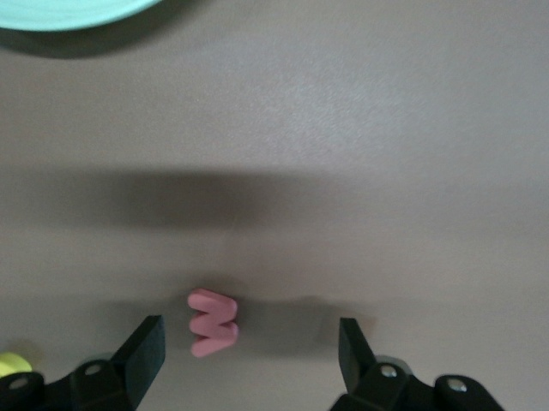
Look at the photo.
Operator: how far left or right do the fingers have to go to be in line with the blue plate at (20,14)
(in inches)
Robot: left 4.0
